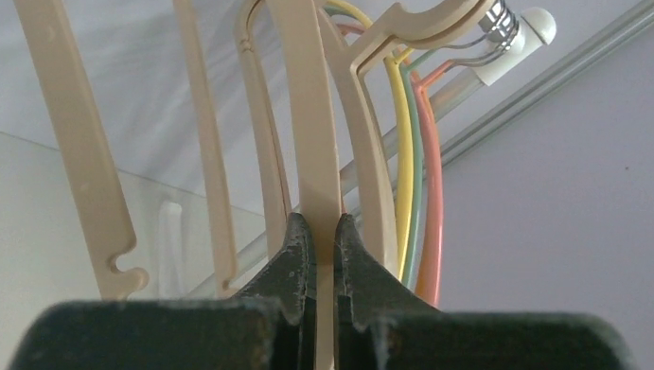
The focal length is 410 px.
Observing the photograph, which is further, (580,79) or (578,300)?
(580,79)

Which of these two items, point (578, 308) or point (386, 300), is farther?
point (578, 308)

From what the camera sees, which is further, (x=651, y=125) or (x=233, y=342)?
(x=651, y=125)

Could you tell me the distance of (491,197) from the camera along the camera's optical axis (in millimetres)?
704

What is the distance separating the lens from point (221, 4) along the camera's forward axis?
47.6 cm

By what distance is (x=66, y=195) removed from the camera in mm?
558

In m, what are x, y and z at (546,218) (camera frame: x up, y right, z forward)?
(-0.051, 0.342, 0.631)

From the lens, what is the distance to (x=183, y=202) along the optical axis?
697 mm

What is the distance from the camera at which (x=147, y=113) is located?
0.576 metres

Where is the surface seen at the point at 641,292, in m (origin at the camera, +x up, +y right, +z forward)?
(-0.140, 0.407, 0.523)

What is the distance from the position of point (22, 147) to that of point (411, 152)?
0.552 metres

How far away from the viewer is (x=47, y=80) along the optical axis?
0.457ft

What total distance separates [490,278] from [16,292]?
647 mm

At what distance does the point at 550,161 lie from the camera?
653 mm

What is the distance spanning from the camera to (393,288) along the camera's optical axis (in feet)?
0.272

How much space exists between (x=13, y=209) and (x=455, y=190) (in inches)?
26.55

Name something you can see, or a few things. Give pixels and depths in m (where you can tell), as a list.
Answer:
- rail (498, 21): 0.274 m
- beige hanger (301, 88)

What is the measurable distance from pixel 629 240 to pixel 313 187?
1.930 feet
